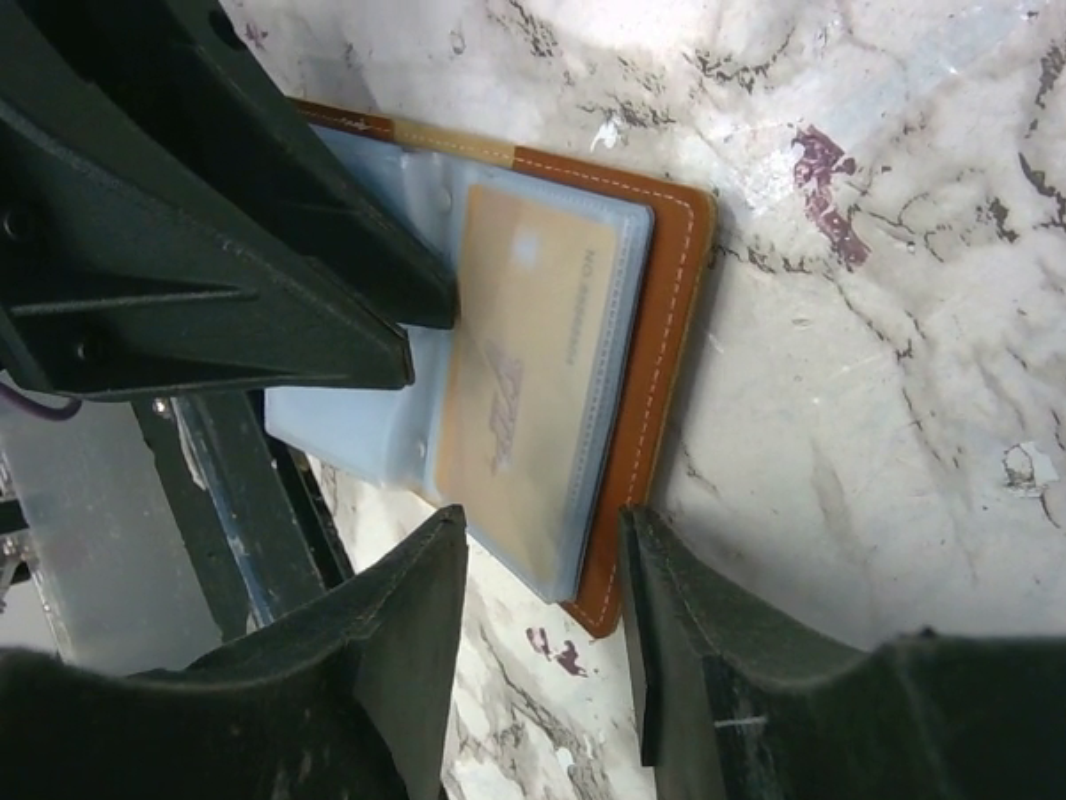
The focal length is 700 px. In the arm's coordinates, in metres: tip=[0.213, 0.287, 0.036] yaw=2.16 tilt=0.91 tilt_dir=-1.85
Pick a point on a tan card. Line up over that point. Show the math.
Tan card: at (534, 274)
Where the gripper would land: (576, 509)
Error right in the picture ≈ -0.012 m
Error up in the picture ≈ 0.052 m
Picture right, in the arm's axes = (cos(yaw), sin(yaw)) = (cos(2.16), sin(2.16)) = (-0.556, 0.831)
Picture up, in the arm's axes = (-sin(yaw), cos(yaw)) = (-0.831, -0.556)
Move = error right · picture right + error up · picture up = -0.012 · (-0.556, 0.831) + 0.052 · (-0.831, -0.556) = (-0.037, -0.039) m
Target = tip + move = (0.213, 0.287) + (-0.037, -0.039) = (0.176, 0.248) m
Distance to move = √((-0.037)² + (-0.039)²) = 0.054 m
Already lined up (within 0.02 m)? 0.054 ≥ 0.02, so no
